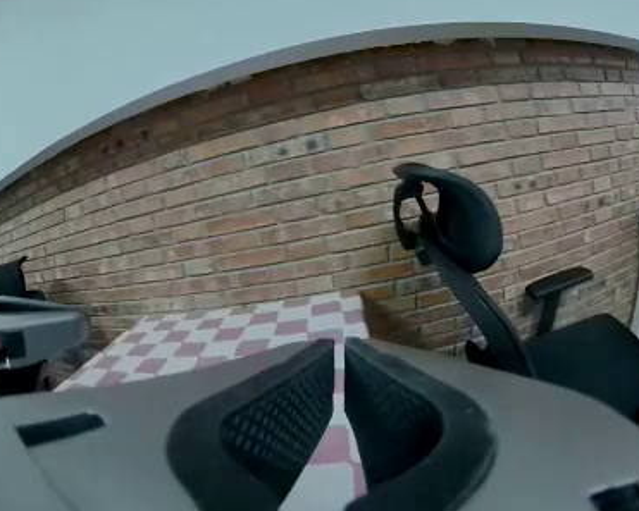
Q: Give me the depth of the surface at 553,135. A rough figure will do. Use a full sentence.
A: The depth of the surface at 553,135 is 60 cm.
Q: Quick one: depth of the surface at 205,436? A rough figure will do. Use a full sentence.
A: Judging by eye, the surface at 205,436 is 5 cm from the camera.
Q: How far does the surface at 474,0 lie from the point of view of this shot? A rough figure will do. Use a full sentence.
A: From the viewpoint of this photo, the surface at 474,0 is 40 cm away.
Q: Less than 30 cm between the lens and the surface at 431,255?
A: no
Q: the depth at the surface at 471,61? A rough figure will do. Use a full sentence.
A: The surface at 471,61 appears at a camera distance of 56 cm.
